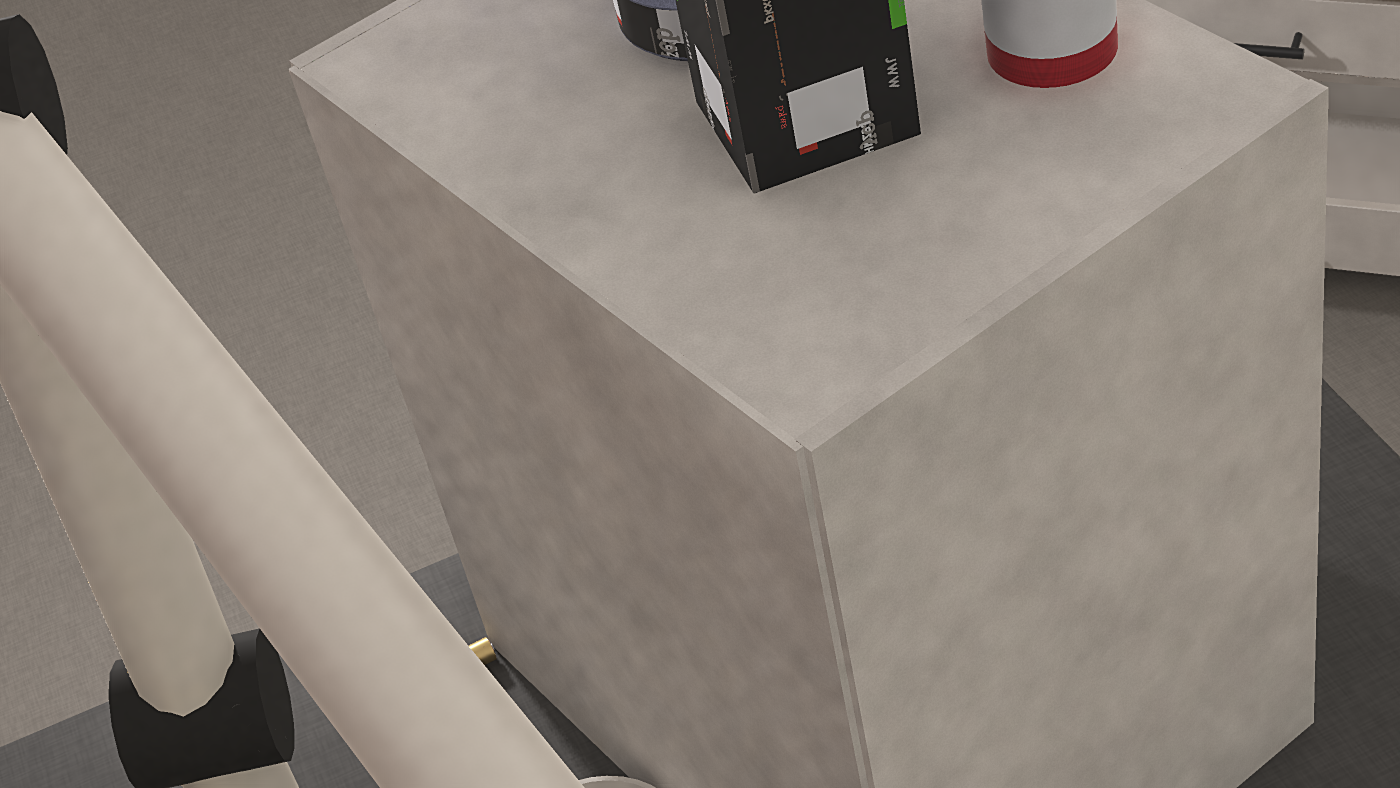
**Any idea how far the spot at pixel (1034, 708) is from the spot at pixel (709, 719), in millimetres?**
Approx. 159 millimeters

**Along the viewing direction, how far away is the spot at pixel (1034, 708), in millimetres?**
Approx. 1032 millimeters

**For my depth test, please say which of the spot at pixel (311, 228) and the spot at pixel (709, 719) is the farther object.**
The spot at pixel (311, 228)

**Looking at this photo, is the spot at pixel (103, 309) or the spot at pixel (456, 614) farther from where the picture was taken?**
The spot at pixel (456, 614)

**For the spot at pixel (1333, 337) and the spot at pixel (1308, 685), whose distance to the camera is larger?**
The spot at pixel (1333, 337)

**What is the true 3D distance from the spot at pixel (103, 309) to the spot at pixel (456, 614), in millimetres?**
Approx. 583 millimeters

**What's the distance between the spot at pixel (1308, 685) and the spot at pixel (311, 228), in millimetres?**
Approx. 2028 millimeters

